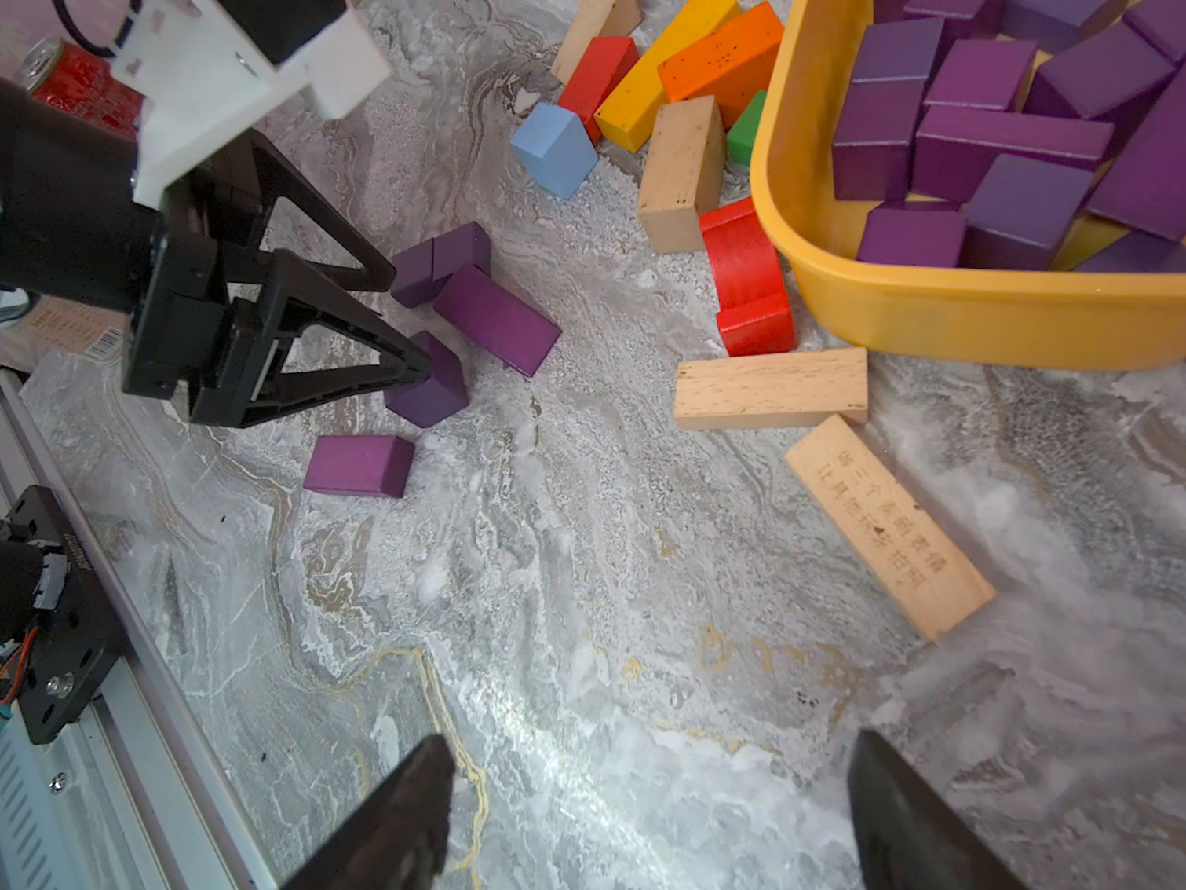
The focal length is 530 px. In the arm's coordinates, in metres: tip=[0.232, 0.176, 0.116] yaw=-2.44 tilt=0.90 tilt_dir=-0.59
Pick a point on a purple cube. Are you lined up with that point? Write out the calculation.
Purple cube: pixel (361, 466)
Where the gripper would land if it went straight down: (744, 732)
Gap right in the picture ≈ -0.190 m
Gap up in the picture ≈ 0.115 m
Picture right, in the arm's axes = (cos(yaw), sin(yaw)) = (cos(-2.44), sin(-2.44)) = (-0.764, -0.645)
Picture up, in the arm's axes = (-sin(yaw), cos(yaw)) = (0.645, -0.764)
Move = gap right × picture right + gap up × picture up = -0.190 × (-0.764, -0.645) + 0.115 × (0.645, -0.764) = (0.219, 0.035) m
Goal = tip + move = (0.232, 0.176) + (0.219, 0.035) = (0.451, 0.211) m
Length of the move = √(0.219² + 0.035²) = 0.222 m
Lined up (within 0.02 m)? 0.222 ≥ 0.02, so no
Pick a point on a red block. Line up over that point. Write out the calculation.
Red block: pixel (607, 60)
Where the gripper would land if it went straight down: (744, 732)
Gap right in the picture ≈ -0.052 m
Gap up in the picture ≈ 0.328 m
Picture right, in the arm's axes = (cos(yaw), sin(yaw)) = (cos(-2.44), sin(-2.44)) = (-0.764, -0.645)
Picture up, in the arm's axes = (-sin(yaw), cos(yaw)) = (0.645, -0.764)
Move = gap right × picture right + gap up × picture up = -0.052 × (-0.764, -0.645) + 0.328 × (0.645, -0.764) = (0.251, -0.217) m
Goal = tip + move = (0.232, 0.176) + (0.251, -0.217) = (0.483, -0.041) m
Length of the move = √(0.251² + (-0.217)²) = 0.332 m
Lined up before moving (within 0.02 m)? 0.332 ≥ 0.02, so no
